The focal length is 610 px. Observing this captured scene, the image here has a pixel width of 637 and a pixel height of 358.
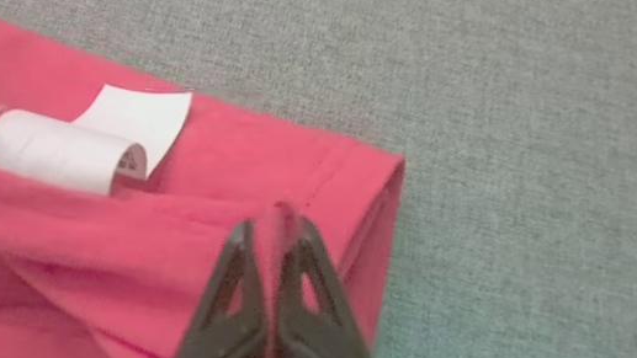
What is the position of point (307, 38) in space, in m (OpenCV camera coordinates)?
(-0.004, -0.044, 0.190)

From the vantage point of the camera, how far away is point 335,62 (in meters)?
0.187

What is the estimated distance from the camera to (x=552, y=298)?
16.5 centimetres

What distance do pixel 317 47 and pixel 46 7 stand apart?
0.085 metres

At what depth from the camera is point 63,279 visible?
117 millimetres

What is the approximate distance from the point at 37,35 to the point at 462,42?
5.11 inches

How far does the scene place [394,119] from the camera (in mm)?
181

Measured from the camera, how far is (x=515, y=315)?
6.36 inches

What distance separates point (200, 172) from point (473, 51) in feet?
0.334

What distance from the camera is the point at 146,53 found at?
0.586 ft

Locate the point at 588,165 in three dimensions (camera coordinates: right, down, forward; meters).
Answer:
(0.078, -0.004, 0.185)

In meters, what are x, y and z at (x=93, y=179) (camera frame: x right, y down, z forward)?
(-0.042, 0.000, 0.110)

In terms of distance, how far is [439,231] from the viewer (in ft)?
0.552

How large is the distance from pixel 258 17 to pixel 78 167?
3.84 inches

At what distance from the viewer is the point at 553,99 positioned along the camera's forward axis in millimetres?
194

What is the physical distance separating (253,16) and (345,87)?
38 millimetres

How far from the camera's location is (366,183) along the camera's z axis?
0.146 m

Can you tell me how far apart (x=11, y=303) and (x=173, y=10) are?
0.101m
